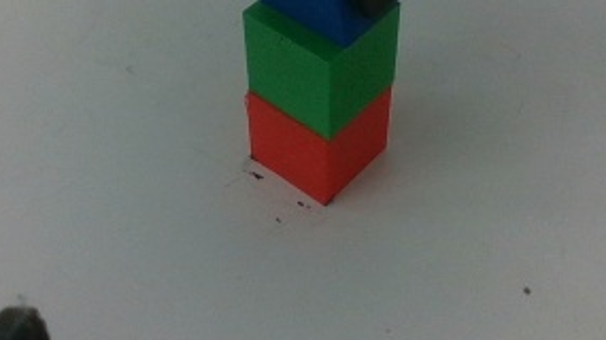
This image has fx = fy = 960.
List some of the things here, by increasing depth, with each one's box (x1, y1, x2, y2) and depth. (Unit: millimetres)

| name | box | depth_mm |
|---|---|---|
| green cube | [245, 2, 400, 138] | 405 |
| red cube | [247, 87, 391, 204] | 450 |

